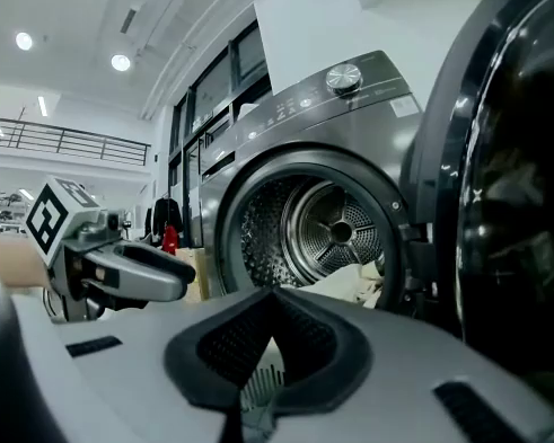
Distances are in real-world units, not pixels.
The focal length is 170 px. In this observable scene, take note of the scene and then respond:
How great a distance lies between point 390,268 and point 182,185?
3710mm

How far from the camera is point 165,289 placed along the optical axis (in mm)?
134

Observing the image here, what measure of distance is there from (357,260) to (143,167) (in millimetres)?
5708

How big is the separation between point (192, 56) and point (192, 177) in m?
3.106

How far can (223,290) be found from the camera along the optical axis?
0.451m

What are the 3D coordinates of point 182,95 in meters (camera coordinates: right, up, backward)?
(-2.675, 3.520, -3.621)

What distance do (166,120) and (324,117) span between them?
542.5 centimetres

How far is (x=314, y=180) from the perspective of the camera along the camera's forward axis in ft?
2.500

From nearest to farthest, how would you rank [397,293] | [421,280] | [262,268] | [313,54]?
1. [421,280]
2. [397,293]
3. [262,268]
4. [313,54]

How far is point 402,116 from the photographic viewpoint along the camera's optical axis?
7.90 inches

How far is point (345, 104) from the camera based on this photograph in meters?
0.244

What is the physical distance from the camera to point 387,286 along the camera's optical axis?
0.773 ft

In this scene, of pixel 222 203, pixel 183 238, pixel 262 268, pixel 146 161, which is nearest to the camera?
pixel 222 203

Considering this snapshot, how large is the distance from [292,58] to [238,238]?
1.838 metres

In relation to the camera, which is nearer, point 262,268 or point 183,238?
point 262,268

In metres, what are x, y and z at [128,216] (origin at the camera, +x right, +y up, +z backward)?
(-3.985, 0.038, -3.660)

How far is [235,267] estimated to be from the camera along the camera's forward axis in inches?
18.18

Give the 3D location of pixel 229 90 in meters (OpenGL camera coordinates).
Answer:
(-0.822, 2.274, -2.397)

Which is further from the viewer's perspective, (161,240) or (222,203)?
(161,240)

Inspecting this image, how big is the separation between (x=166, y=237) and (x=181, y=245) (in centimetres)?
44.0

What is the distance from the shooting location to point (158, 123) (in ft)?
13.028

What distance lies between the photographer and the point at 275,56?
135.4 centimetres

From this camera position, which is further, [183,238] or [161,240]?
[183,238]
